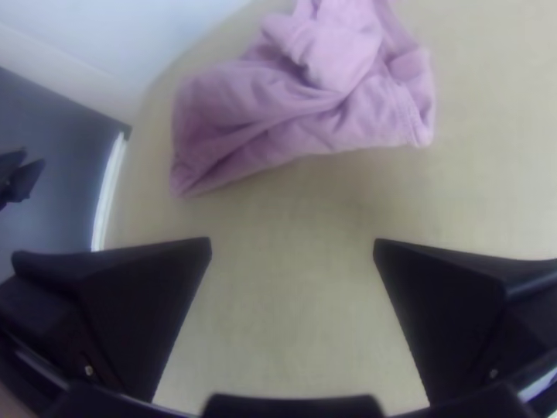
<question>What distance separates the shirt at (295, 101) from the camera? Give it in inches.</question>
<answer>Its depth is about 5.9 inches.</answer>
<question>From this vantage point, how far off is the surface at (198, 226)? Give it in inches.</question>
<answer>The depth is 11.0 inches.</answer>
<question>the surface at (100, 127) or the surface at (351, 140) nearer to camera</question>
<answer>Going with the surface at (351, 140).</answer>
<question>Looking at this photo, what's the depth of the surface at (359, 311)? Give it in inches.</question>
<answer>Estimated at 5.6 inches.</answer>
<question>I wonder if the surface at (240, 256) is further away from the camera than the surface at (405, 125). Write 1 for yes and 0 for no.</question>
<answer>1</answer>
